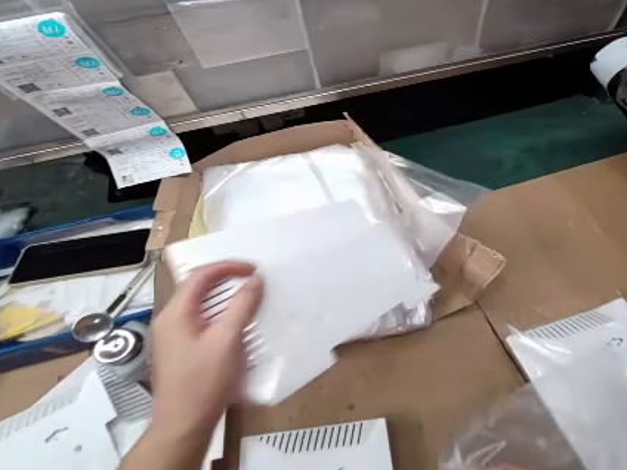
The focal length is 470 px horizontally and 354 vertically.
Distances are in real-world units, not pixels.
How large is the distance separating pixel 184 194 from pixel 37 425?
313mm

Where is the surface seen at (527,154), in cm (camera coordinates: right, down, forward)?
(33.4, -15.9, 68.3)

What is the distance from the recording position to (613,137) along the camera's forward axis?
0.65m

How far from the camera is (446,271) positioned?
22.82 inches

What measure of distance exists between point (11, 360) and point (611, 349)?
66.0 centimetres

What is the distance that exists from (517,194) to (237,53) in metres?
0.47

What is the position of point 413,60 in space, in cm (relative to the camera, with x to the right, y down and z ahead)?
(12.4, -28.8, 53.7)

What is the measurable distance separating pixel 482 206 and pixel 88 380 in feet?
1.73

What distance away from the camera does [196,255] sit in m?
0.38

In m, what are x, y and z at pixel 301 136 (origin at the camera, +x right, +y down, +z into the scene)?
(-0.018, -0.185, 0.665)

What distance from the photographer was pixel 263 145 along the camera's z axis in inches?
26.41

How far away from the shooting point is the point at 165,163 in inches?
24.57

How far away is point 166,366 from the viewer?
340 millimetres

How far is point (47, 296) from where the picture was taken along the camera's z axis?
26.88 inches

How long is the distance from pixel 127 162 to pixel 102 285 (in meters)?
0.21

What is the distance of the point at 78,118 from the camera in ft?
1.76

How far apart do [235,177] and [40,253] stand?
0.930 ft

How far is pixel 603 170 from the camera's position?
66.9 centimetres
